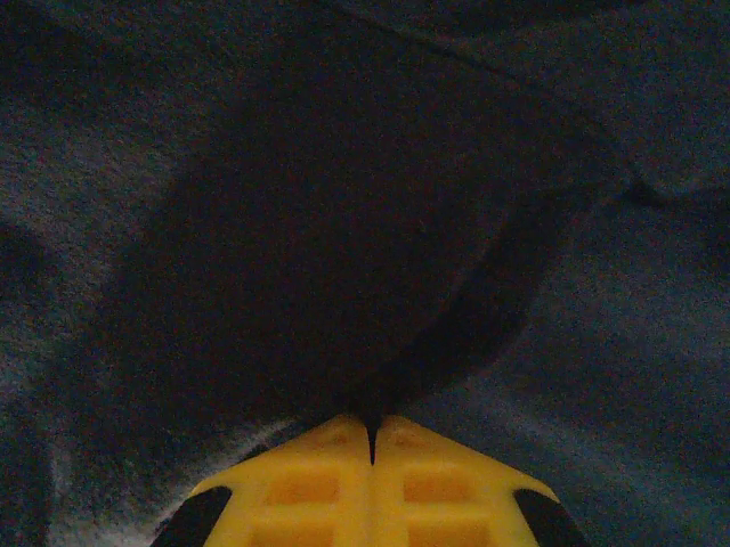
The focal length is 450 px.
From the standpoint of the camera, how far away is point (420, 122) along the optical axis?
0.10 meters

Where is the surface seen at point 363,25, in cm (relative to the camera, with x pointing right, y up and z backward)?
(0.0, 5.3, -9.4)

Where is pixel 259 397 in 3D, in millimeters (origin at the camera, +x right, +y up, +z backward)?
(-23, -27, -101)

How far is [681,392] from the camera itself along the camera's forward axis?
0.10m

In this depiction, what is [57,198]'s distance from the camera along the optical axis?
3.97 inches

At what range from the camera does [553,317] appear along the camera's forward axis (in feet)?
0.33

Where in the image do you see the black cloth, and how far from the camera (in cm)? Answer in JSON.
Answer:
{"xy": [342, 227], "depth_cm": 9.8}

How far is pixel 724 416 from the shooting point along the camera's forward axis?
101mm

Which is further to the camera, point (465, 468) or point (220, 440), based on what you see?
point (220, 440)

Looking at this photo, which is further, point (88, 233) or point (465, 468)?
point (88, 233)

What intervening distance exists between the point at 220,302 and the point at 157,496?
47 millimetres

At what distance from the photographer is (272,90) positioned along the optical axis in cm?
9.5

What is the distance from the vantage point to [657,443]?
0.341 feet

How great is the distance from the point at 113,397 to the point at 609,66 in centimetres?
13.1

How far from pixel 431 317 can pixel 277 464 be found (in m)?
0.05

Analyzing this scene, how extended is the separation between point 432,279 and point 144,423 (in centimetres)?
7.3

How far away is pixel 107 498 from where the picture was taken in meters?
0.10
